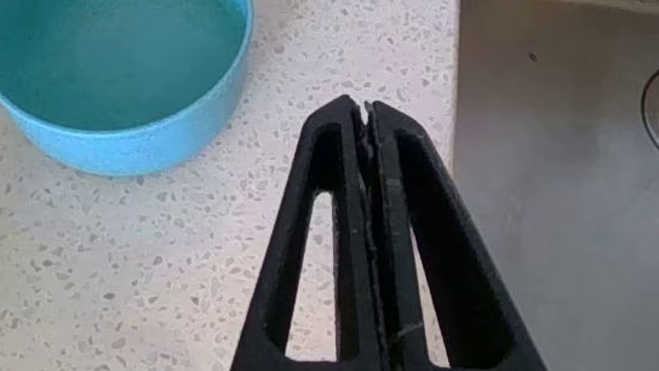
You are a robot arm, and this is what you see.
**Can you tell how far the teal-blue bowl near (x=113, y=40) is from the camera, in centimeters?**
37.2 centimeters

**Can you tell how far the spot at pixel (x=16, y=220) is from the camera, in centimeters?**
34.5 centimeters

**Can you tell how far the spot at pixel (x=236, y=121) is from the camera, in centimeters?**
37.3 centimeters

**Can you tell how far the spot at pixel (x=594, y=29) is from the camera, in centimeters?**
62.2 centimeters

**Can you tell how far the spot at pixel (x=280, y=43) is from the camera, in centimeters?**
39.2 centimeters

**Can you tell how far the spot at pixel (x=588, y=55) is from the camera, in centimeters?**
62.1 centimeters

